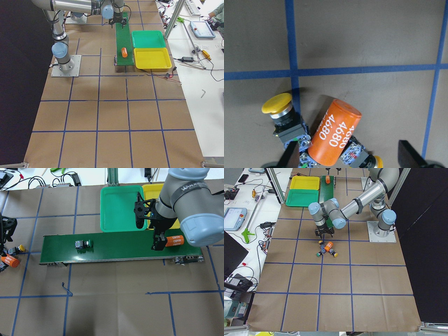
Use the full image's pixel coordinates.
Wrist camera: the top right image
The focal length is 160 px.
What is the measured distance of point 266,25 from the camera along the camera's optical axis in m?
0.196

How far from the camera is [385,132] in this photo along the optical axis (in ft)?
0.934

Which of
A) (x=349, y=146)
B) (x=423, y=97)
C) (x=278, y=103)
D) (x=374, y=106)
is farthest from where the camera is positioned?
(x=423, y=97)

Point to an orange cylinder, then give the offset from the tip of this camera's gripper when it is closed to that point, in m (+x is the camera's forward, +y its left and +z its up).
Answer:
(336,138), offset (0.045, 0.014, -0.011)

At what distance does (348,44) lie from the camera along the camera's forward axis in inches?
9.00

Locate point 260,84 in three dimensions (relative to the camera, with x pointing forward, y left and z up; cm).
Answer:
(21.2, 10.1, 0.0)

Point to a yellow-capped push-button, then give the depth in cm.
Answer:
[357, 155], 24.0 cm

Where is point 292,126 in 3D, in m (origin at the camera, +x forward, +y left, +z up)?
(0.202, 0.056, -0.053)

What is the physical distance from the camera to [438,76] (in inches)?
11.23

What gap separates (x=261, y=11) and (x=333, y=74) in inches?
4.72

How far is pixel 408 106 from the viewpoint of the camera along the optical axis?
11.22 inches

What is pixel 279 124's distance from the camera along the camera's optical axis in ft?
0.659

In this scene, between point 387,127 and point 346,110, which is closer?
point 346,110

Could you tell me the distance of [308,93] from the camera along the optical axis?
0.758ft

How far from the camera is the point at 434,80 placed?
285 millimetres

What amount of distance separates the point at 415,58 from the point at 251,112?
26.0 centimetres

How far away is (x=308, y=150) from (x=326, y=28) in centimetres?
16.5

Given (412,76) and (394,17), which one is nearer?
(394,17)

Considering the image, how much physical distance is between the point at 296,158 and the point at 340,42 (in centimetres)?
15.5
